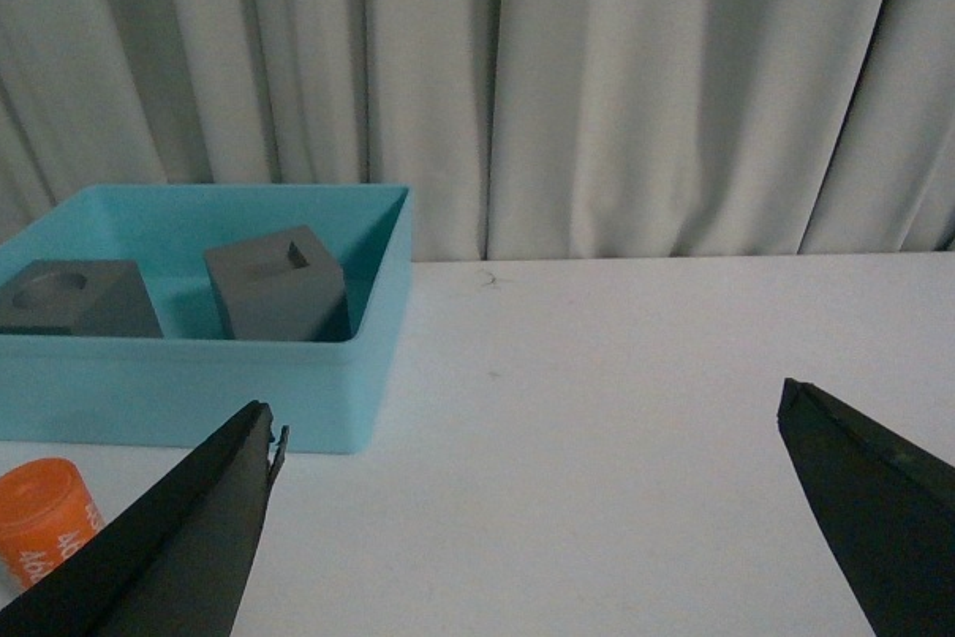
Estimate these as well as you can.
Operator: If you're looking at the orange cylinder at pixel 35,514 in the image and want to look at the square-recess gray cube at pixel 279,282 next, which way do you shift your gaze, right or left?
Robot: Right.
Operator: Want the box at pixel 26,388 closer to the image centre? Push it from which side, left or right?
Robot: Left.
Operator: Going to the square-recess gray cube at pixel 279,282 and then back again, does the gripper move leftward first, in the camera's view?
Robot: Yes.
